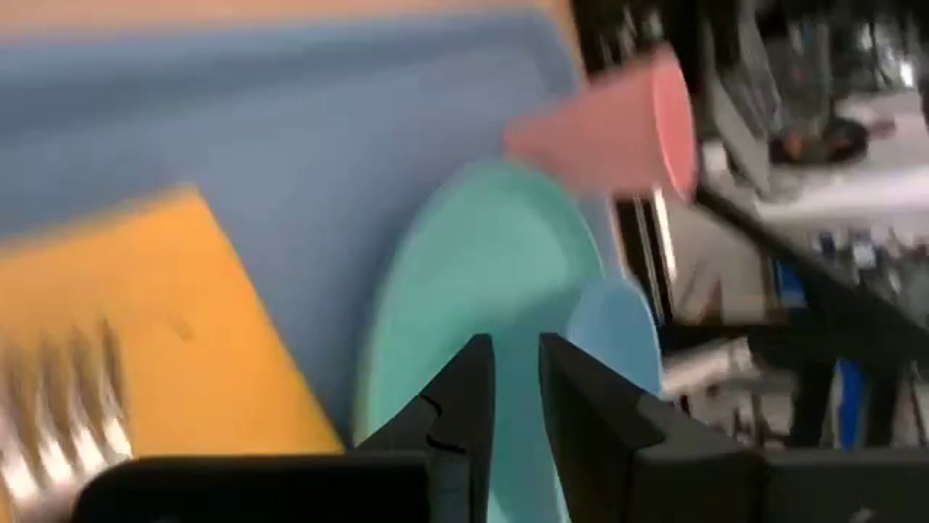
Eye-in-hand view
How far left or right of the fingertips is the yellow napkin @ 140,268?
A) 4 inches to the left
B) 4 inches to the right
A

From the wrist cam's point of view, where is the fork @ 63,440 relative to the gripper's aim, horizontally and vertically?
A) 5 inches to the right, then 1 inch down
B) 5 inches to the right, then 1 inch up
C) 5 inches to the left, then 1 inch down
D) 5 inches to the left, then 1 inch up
C

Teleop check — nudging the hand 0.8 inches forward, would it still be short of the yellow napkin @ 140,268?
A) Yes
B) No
A

